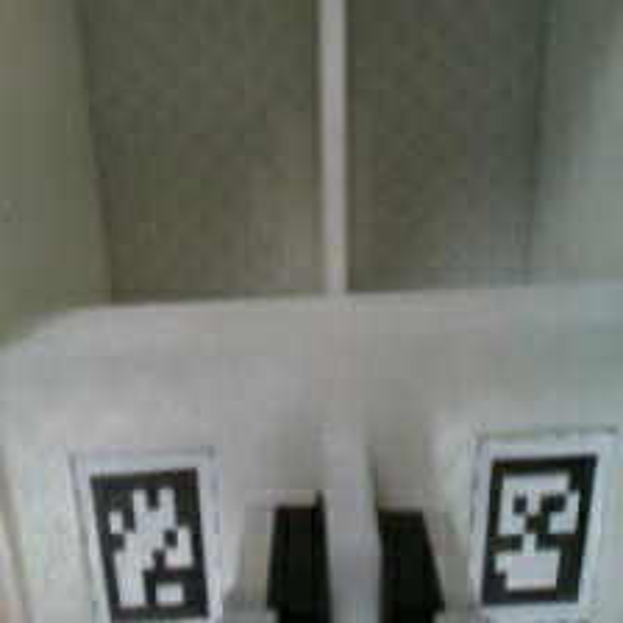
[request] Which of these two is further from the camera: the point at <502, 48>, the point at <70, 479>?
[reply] the point at <502, 48>
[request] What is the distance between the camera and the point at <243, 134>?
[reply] 0.122 m
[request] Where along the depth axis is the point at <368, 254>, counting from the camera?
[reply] 0.127 m
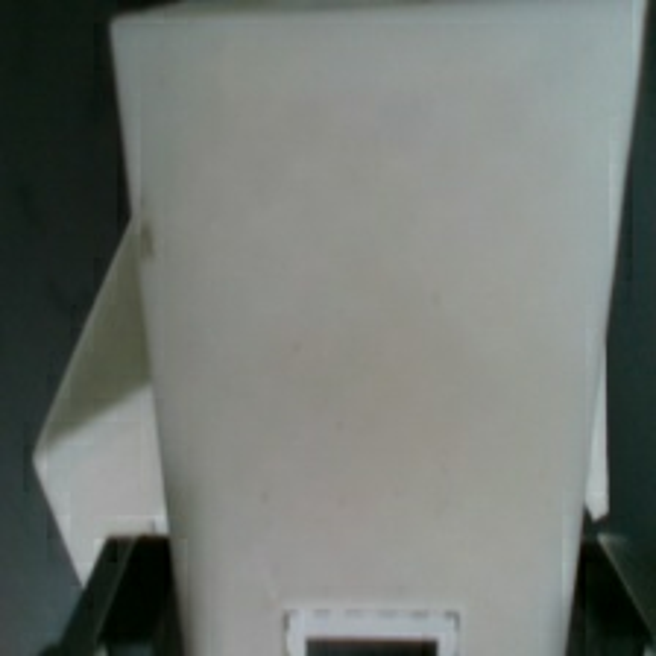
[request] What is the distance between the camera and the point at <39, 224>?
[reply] 0.204 m
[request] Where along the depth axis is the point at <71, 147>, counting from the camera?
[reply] 0.199 m
